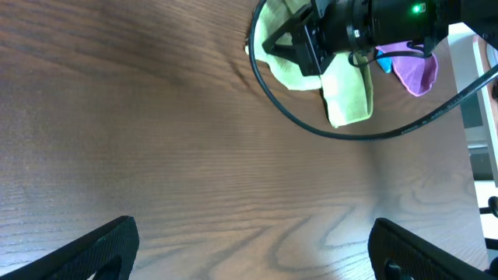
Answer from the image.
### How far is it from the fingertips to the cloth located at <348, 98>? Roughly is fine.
roughly 0.41 m

